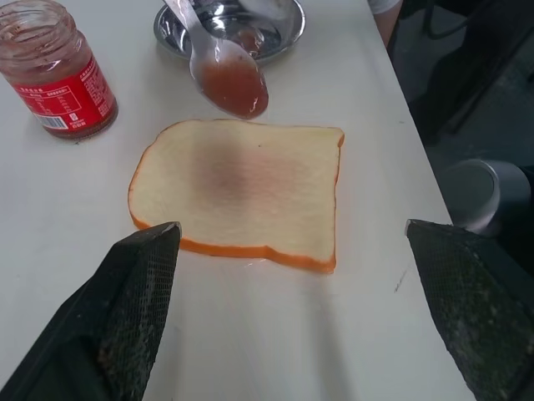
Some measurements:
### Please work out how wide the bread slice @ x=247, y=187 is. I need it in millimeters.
131 mm, roughly.

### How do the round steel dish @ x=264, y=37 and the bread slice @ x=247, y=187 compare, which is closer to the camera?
The bread slice.

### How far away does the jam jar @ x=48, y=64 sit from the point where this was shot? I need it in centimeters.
It's roughly 20.0 cm from the lens.

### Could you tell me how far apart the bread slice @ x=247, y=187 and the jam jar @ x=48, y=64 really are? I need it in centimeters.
14.4 cm

